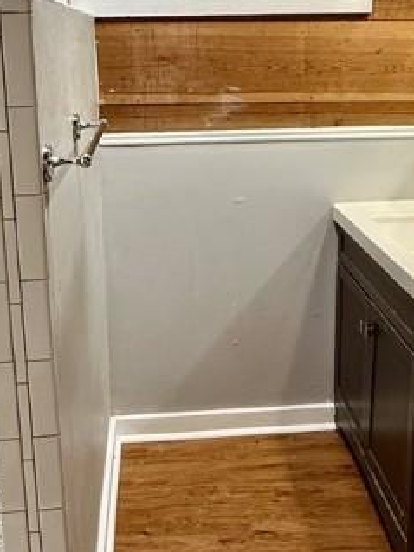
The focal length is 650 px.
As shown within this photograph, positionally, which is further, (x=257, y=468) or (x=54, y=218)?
(x=257, y=468)

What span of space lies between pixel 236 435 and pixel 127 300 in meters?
0.67

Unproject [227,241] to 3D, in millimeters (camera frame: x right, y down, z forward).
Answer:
(74, -136, 2377)

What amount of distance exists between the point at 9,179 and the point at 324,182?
4.94 ft

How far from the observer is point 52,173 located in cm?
118

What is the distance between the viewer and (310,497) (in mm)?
2262

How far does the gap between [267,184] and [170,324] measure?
2.07 ft

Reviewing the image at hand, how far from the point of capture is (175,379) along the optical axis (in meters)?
2.53

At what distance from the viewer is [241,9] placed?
6.92 ft

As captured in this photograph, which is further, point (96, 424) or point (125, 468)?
point (125, 468)

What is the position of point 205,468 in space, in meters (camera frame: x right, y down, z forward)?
(-0.01, 0.66, 2.42)

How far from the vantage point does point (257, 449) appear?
2.52m

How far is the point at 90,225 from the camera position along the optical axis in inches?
75.0

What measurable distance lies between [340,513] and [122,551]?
0.69m

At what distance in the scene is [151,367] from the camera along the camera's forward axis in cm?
250

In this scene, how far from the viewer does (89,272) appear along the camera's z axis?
185 centimetres

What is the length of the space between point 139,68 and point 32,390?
1351mm

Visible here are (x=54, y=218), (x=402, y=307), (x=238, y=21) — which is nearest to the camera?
(x=54, y=218)

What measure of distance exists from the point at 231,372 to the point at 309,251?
1.80 feet

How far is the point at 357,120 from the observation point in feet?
7.56

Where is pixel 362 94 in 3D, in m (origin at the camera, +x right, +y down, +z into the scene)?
(0.56, -0.65, 2.28)

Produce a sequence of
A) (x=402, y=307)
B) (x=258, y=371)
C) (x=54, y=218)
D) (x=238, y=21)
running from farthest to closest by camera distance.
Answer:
(x=258, y=371) → (x=238, y=21) → (x=402, y=307) → (x=54, y=218)

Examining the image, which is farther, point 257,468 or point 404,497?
point 257,468
